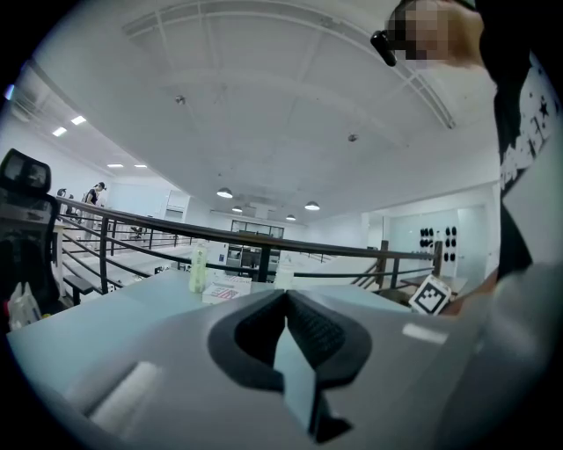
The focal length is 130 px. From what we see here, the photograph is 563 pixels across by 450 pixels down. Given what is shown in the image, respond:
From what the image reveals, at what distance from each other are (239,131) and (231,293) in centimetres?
368.7

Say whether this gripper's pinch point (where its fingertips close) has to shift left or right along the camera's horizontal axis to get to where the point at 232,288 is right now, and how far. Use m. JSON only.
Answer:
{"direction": "left", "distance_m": 0.226}

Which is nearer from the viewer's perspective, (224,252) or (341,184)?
(341,184)

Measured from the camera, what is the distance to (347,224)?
16.101ft

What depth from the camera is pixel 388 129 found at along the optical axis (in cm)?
212.5

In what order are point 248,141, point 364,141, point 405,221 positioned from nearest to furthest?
1. point 364,141
2. point 248,141
3. point 405,221

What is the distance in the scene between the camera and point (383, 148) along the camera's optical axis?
265.3 centimetres

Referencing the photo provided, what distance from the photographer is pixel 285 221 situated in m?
7.613

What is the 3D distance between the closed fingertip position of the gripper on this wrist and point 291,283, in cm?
51.8

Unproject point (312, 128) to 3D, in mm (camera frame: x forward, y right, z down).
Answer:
(2656, 661, -2238)

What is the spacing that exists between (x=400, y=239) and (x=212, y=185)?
7772 mm

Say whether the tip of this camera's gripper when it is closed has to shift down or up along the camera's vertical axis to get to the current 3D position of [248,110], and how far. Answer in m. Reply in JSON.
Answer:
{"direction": "up", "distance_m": 2.540}

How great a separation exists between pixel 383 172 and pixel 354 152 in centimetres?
103.0

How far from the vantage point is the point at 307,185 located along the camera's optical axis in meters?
5.015

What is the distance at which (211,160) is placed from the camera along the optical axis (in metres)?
3.898

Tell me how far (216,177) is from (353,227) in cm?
565.2

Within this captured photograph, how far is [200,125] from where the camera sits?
8.295 ft

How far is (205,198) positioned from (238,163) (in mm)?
2687

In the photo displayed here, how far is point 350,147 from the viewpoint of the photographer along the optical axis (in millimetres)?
2943

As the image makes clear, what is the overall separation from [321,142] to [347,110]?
3.502 ft

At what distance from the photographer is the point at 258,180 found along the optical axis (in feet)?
16.618

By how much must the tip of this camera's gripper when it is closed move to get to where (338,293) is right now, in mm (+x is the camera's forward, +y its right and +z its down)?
(585, 308, 350)

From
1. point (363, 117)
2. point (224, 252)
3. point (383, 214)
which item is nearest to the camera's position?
point (363, 117)

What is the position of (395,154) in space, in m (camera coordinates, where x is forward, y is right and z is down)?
(2.618, 2.904, -1.846)

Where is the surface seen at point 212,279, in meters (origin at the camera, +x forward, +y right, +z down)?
(0.555, -0.339, 0.258)

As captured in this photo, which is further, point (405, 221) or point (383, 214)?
point (383, 214)

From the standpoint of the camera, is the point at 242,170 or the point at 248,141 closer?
the point at 248,141
